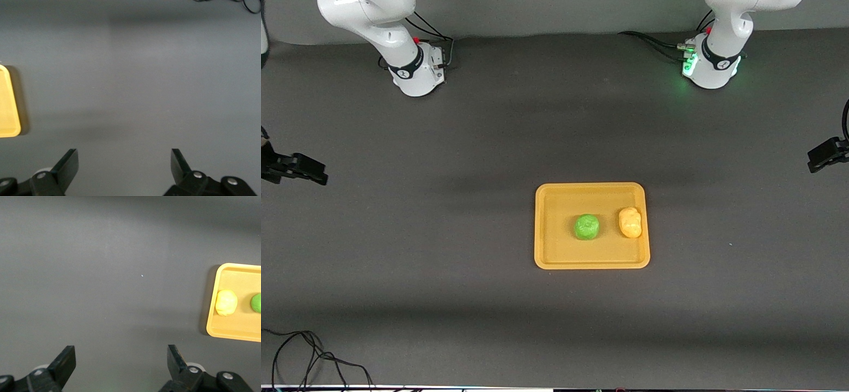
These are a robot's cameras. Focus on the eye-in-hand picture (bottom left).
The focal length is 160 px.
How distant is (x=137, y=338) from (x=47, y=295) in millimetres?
387

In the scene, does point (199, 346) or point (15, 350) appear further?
point (15, 350)

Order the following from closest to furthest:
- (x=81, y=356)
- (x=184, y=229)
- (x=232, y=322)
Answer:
(x=184, y=229), (x=232, y=322), (x=81, y=356)

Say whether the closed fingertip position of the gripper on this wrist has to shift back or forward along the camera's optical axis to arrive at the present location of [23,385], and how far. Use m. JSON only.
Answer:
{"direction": "back", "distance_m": 0.064}

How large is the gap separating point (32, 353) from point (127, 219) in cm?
65.2

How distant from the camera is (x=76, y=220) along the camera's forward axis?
55.4cm

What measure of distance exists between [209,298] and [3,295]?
79.0 centimetres

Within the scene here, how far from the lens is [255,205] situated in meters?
0.510

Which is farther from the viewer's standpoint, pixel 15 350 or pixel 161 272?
pixel 15 350

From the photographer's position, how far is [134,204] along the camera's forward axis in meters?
0.534

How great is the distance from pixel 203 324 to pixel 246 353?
0.205m

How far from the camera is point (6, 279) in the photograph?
60.6 cm

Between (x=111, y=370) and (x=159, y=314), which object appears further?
(x=111, y=370)

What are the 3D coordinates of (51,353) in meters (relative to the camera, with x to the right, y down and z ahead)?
(-0.332, 0.239, 0.650)

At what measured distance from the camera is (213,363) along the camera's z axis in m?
0.612

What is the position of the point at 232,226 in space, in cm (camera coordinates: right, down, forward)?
(33.8, -23.4, 52.5)

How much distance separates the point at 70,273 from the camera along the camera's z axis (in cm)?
58.7

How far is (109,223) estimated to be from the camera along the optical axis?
55.0cm

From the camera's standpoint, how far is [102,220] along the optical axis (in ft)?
1.802

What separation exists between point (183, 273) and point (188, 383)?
512mm

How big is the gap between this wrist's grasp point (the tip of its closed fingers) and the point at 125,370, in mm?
536

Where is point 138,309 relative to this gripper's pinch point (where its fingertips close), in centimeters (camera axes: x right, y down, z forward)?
(3.5, -1.0, 43.1)

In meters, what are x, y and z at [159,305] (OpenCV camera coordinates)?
(0.100, 0.037, 0.588)

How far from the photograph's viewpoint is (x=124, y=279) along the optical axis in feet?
1.901

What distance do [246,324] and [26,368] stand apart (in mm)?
901

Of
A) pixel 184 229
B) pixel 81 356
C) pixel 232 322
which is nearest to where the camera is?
pixel 184 229

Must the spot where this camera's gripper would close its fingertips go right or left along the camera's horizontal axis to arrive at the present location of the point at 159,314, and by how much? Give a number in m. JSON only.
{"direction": "right", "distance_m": 0.116}
